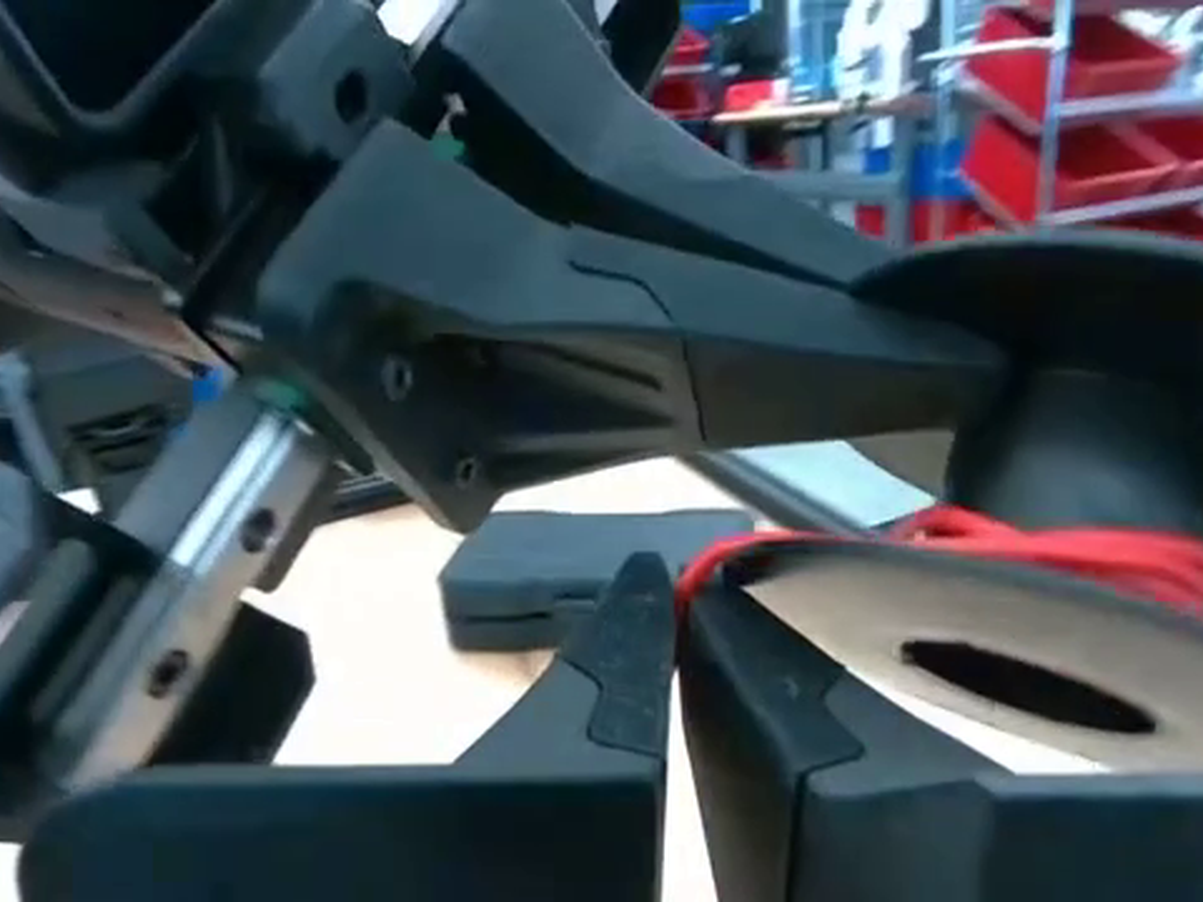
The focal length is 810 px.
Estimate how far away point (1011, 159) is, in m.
2.65
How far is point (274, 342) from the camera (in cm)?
8.6
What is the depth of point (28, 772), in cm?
8.1
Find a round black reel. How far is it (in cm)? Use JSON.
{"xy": [1186, 417], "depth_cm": 8.0}
